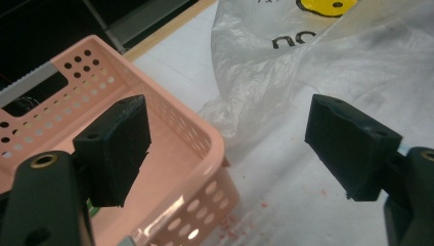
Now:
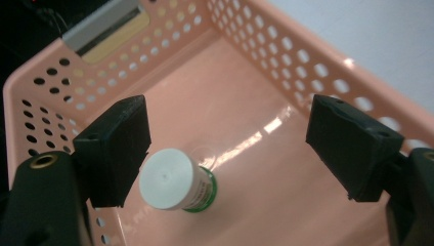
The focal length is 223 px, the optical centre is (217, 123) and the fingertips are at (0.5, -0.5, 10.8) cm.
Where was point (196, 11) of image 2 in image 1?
[107, 73]
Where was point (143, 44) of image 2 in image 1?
[65, 99]
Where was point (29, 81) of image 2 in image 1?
out of view
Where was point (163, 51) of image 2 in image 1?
[84, 104]
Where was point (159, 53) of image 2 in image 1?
[80, 106]
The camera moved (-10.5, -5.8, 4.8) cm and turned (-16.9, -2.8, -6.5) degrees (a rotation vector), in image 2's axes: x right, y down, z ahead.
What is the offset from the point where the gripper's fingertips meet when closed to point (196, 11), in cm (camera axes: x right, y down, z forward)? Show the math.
Match in image 1: (107, 73)
Lens distortion: small
Corrected for the turn = (107, 73) rotated by (16.9, 2.8, 6.5) degrees = (118, -15)
Shift in x = 118 - 196 = -78 px
Pixels from centre = 118 - 217 = -99 px
Depth = (focal length * move right - pixels from centre * move ahead) / shift = (223 * (-10.5) - (-99) * 4.8) / (-78) = (-2341.5 - (-475.2)) / (-78) = -1866.3 / (-78) = 23.9 cm
Right of the camera = (x - centre x) * depth / focal length = (196 - 217) * 23.9 / 223 = -2.3 cm
Down from the camera = (y - centre y) * depth / focal length = (11 - 123) * 23.9 / 223 = -12.0 cm
Offset = (right, down, depth) - fingertips = (-2.3, -12.0, 23.9) - (0.5, -0.5, 10.8) = (-2.8, -11.5, 13.1) cm
Between the fingers? no
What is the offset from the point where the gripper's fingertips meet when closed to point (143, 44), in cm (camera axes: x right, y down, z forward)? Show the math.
Match in image 1: (65, 99)
Lens distortion: small
Corrected for the turn = (65, 99) rotated by (16.9, 2.8, 6.5) degrees = (75, 12)
Shift in x = 75 - 143 = -68 px
Pixels from centre = 75 - 217 = -142 px
Depth = (focal length * move right - pixels from centre * move ahead) / shift = (223 * (-10.5) - (-142) * 4.8) / (-68) = (-2341.5 - (-681.6)) / (-68) = -1659.9 / (-68) = 24.4 cm
Right of the camera = (x - centre x) * depth / focal length = (143 - 217) * 24.4 / 223 = -8.1 cm
Down from the camera = (y - centre y) * depth / focal length = (44 - 123) * 24.4 / 223 = -8.6 cm
Offset = (right, down, depth) - fingertips = (-8.1, -8.6, 24.4) - (0.5, -0.5, 10.8) = (-8.6, -8.1, 13.6) cm
Between the fingers? no
